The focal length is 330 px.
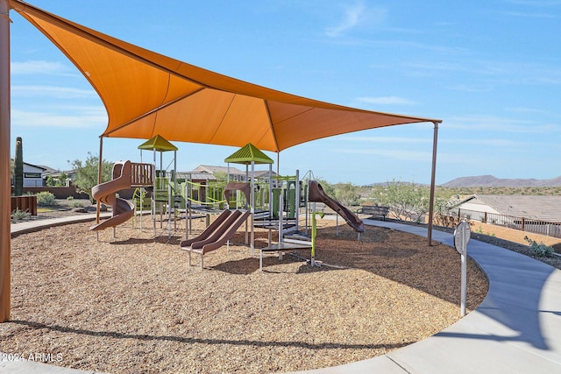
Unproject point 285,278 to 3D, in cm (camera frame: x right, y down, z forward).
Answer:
(10, 185, 670)

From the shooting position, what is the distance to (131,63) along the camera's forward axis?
22.9 ft

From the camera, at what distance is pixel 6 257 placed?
4.34 m

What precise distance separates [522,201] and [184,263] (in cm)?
4069

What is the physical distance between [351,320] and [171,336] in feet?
7.87

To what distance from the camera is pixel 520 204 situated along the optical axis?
35.4 metres

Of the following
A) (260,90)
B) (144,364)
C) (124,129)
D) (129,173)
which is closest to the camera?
(144,364)

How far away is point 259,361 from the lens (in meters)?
3.54

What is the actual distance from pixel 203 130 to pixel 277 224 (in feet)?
25.0

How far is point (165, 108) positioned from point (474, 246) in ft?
36.8

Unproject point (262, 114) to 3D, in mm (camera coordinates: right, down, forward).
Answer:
(-750, -3039, 13812)

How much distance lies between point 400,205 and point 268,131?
746 inches

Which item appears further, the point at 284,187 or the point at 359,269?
the point at 284,187

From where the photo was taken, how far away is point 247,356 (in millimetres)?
3645

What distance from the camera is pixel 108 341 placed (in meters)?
3.96

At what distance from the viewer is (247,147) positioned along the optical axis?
916cm

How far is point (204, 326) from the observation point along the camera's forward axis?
174 inches

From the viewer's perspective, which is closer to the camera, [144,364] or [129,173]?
[144,364]

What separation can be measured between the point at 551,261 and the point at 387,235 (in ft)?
15.6

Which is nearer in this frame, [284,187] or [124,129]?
[284,187]

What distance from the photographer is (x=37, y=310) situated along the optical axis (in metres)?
4.84

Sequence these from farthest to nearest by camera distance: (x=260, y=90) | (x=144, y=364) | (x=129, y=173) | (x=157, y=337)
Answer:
1. (x=129, y=173)
2. (x=260, y=90)
3. (x=157, y=337)
4. (x=144, y=364)

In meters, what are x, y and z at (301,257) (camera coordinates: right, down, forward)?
(0.54, 1.83, 8.65)
